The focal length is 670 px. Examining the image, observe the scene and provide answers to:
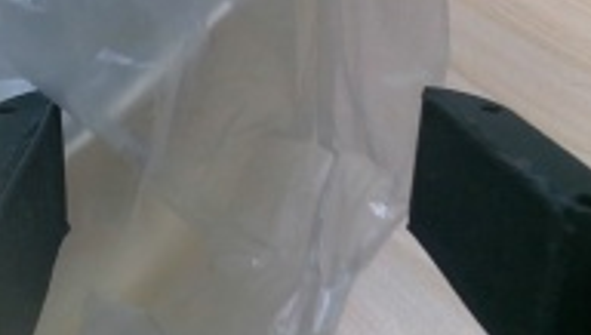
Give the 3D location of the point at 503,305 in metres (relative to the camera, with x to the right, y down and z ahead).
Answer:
(0.025, 0.017, 0.090)

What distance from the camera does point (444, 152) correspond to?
0.100m

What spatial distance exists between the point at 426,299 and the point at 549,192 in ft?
0.572

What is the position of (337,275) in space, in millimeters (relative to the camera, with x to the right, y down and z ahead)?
(13, 36, 240)

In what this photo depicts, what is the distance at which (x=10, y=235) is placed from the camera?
2.93 inches

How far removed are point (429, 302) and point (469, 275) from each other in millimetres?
157

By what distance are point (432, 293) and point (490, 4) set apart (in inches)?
5.37

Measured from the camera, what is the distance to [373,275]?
250 mm

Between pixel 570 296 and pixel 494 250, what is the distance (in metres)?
0.012

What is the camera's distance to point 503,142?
0.090 metres

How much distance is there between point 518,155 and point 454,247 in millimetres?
18

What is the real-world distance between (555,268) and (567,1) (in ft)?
0.865

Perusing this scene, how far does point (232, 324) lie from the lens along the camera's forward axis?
22.6 centimetres

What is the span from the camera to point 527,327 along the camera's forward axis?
3.35 inches

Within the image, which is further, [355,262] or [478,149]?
[355,262]

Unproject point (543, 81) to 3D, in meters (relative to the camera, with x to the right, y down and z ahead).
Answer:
(0.100, -0.036, 0.293)

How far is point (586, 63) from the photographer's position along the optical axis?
11.74 inches

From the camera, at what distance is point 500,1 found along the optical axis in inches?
12.21

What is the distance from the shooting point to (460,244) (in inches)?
3.85

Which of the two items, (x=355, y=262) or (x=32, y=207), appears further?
(x=355, y=262)

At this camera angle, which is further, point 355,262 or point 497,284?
point 355,262
